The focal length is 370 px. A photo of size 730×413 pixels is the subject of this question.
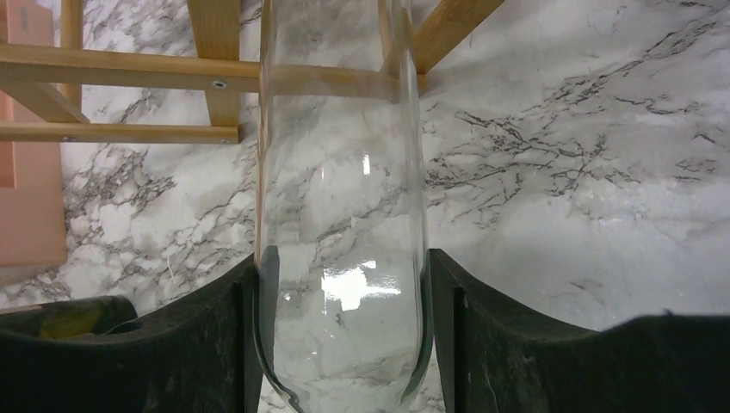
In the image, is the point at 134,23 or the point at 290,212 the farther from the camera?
the point at 134,23

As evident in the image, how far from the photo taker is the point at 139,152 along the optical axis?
1.197 ft

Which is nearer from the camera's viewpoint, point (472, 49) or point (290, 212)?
point (290, 212)

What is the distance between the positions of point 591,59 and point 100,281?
0.463 meters

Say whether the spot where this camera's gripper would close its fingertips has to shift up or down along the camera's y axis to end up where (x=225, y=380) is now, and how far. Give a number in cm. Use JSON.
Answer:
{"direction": "down", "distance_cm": 2.4}

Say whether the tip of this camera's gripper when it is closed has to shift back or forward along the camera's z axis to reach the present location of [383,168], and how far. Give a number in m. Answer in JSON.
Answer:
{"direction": "back", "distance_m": 0.023}

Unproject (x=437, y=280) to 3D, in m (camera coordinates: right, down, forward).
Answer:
(0.024, 0.024, 0.124)

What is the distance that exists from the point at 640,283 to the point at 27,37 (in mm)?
640

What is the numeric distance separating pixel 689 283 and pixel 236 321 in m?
0.194

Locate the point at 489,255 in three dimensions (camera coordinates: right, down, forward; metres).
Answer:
(0.068, 0.026, 0.208)

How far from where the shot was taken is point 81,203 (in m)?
0.408

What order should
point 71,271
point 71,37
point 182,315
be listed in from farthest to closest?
point 71,271, point 71,37, point 182,315

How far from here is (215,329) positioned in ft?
0.284

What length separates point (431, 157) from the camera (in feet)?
0.745

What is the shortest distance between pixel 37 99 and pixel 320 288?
225 millimetres

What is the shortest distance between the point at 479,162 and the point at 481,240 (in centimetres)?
4.5

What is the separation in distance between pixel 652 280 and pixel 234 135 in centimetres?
27.8

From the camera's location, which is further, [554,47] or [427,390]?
[427,390]

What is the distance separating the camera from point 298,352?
115 mm

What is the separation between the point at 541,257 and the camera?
0.196 metres

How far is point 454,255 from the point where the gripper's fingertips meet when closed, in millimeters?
89

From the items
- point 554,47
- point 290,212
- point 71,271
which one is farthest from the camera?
point 71,271

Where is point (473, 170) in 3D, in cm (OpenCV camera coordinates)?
(6.1, -2.2, 21.5)

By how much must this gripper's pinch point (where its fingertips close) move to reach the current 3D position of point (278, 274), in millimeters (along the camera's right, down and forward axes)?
(-23, 2, -30)

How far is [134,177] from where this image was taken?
36.5 cm

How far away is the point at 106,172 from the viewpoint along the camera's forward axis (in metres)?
0.389

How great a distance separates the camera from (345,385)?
115 millimetres
